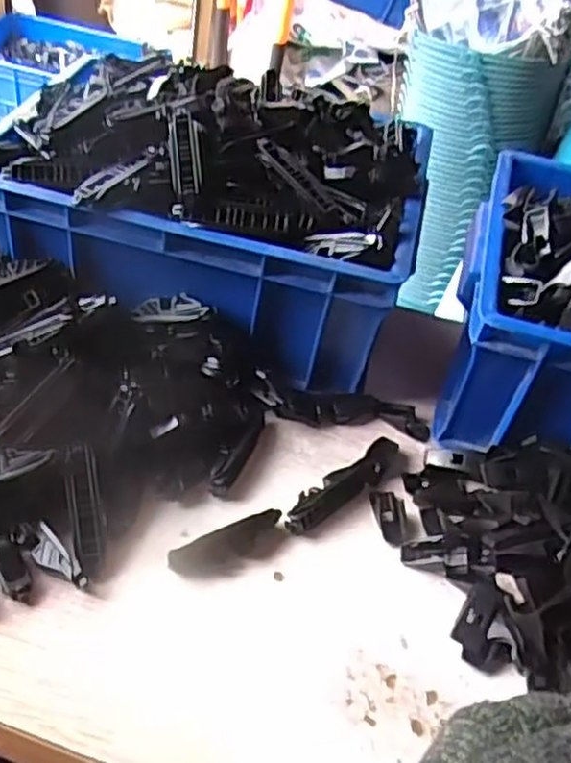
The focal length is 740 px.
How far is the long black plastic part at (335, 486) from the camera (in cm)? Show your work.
Opposite edges: (285, 527), (399, 446)
Real span: about 9.6 cm
Span in the image = sqrt((399 - 285)^2 + (527 - 446)^2) = 140 px
Depth = focal length * real span / span in the image = 740 * 9.6 / 140 = 50.7 cm
